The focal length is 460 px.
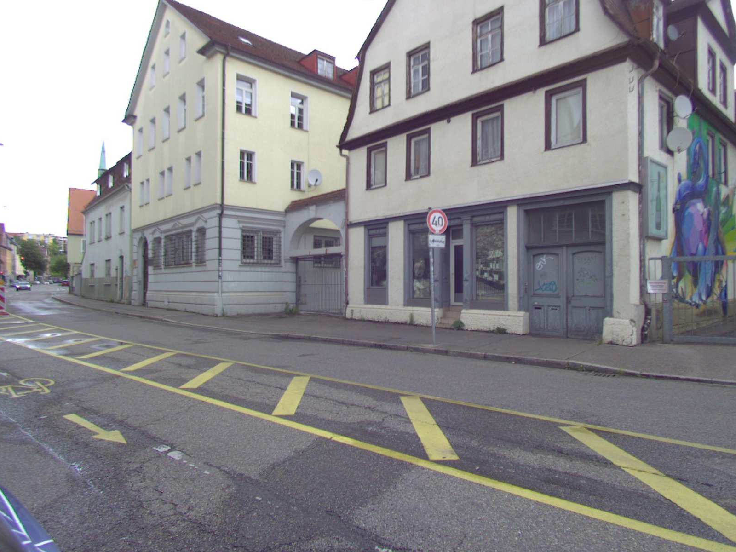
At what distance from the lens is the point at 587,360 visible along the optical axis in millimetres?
8756

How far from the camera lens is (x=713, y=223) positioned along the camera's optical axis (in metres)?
14.8

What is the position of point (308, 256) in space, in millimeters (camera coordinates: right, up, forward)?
(-2580, 825, 19773)

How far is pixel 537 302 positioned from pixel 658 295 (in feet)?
9.38

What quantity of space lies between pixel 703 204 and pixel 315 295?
51.0 feet

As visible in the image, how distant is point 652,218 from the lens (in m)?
10.9

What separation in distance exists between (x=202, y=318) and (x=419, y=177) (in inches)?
414

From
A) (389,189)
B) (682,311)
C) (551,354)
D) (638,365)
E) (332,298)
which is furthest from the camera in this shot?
(332,298)

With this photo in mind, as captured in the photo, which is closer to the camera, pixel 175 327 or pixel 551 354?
pixel 551 354

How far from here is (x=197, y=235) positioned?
20.6 metres

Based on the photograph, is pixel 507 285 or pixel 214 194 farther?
pixel 214 194

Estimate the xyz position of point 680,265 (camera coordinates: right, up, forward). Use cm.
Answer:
(716, 23, 1049)

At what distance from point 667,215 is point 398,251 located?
7781 millimetres

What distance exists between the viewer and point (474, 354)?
32.1 feet

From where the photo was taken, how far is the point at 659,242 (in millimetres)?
11556

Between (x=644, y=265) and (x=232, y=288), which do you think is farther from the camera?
(x=232, y=288)

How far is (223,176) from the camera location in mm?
18946

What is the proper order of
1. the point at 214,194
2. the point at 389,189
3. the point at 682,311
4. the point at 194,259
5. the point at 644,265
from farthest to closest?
the point at 194,259
the point at 214,194
the point at 389,189
the point at 682,311
the point at 644,265

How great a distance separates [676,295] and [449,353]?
5453 mm

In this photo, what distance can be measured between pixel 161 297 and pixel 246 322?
27.2 ft

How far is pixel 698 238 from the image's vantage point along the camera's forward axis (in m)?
13.7

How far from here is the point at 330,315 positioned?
19.9 meters

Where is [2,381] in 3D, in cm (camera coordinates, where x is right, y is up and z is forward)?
(-556, -156, 700)
